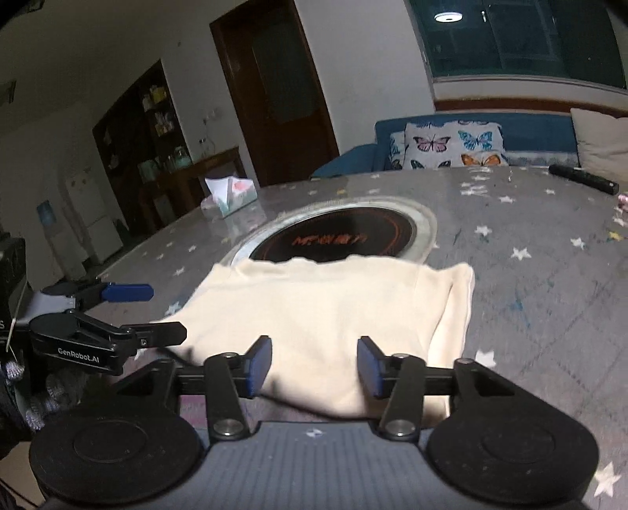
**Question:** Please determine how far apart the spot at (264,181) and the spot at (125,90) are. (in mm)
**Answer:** 2454 mm

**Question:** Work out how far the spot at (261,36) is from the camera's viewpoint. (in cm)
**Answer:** 194.9 cm

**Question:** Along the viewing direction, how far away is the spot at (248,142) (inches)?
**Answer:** 95.1 in

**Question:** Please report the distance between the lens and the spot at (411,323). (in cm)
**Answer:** 19.7 cm

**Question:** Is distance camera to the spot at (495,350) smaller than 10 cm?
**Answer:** no

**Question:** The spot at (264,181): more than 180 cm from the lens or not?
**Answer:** yes

